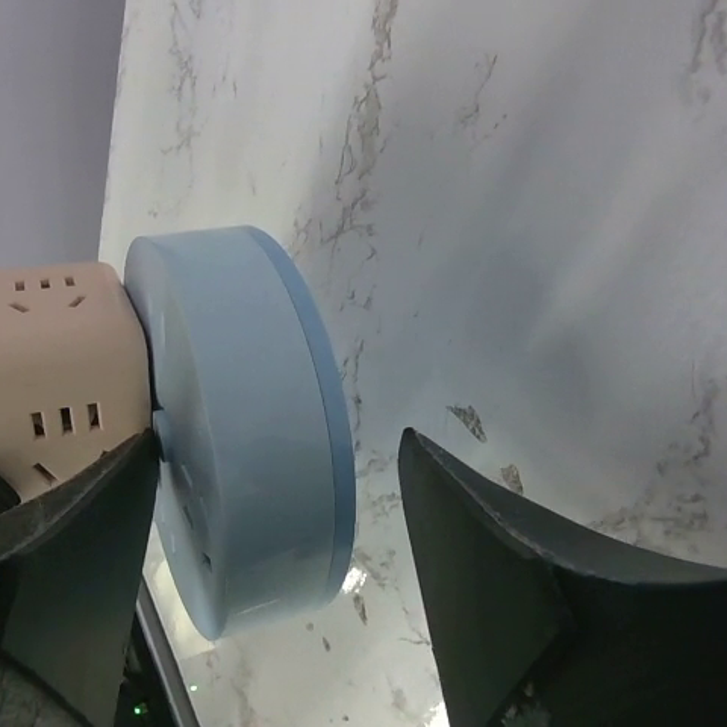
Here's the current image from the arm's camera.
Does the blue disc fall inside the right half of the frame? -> No
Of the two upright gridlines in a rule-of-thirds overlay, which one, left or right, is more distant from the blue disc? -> Right
